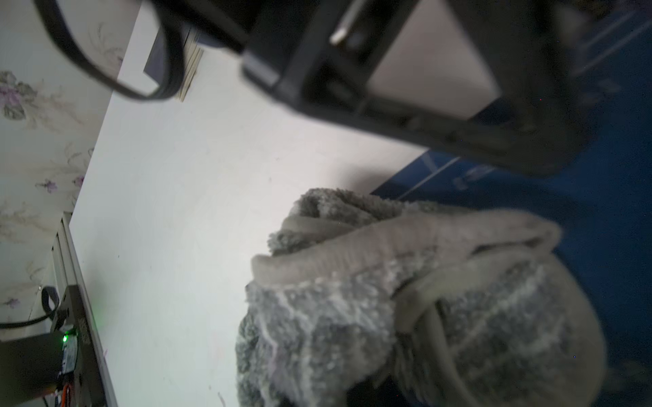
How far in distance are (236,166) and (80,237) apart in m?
0.359

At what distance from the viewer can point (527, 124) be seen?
0.065 meters

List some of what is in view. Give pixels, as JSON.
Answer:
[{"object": "bunched grey cloth", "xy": [423, 299]}]

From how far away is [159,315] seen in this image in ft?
0.640

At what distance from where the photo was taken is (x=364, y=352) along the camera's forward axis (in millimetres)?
62

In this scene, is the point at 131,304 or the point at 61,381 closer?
the point at 131,304

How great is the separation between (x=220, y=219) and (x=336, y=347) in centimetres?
13.7

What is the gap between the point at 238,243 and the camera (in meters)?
0.156

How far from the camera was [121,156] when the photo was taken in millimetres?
305

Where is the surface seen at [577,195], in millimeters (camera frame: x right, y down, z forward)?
(85, -2, 76)

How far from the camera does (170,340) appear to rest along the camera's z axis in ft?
0.598

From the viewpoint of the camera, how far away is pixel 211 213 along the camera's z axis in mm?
177

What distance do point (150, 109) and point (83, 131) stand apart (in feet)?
1.003

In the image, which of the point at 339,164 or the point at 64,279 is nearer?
the point at 339,164

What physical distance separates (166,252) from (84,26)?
0.466 metres

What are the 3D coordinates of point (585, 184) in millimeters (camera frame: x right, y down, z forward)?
(86, -6, 75)

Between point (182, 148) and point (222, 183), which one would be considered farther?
point (182, 148)

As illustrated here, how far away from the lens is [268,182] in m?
0.149
